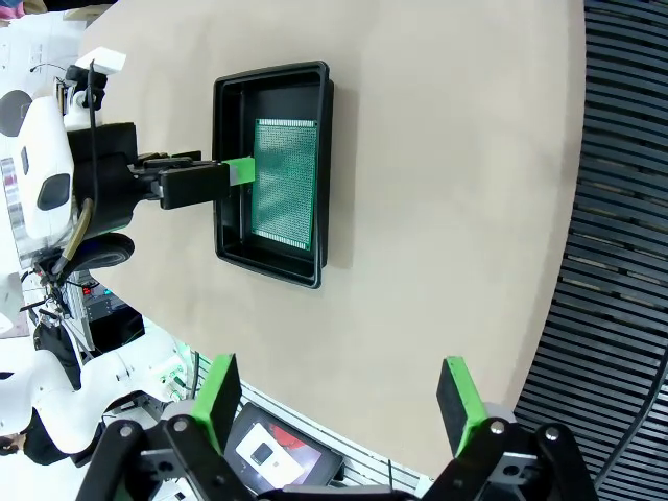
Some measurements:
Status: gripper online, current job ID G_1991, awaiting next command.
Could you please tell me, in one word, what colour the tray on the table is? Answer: Black
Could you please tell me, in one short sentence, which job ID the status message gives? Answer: The current job ID is G_1991.
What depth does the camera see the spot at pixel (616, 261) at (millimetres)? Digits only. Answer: 183
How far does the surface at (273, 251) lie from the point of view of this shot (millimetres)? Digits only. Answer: 376
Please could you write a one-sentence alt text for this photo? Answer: A robot gripper reaches toward a green perforated circuit board in a black tray on a beige table.
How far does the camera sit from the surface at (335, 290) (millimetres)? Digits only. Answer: 344
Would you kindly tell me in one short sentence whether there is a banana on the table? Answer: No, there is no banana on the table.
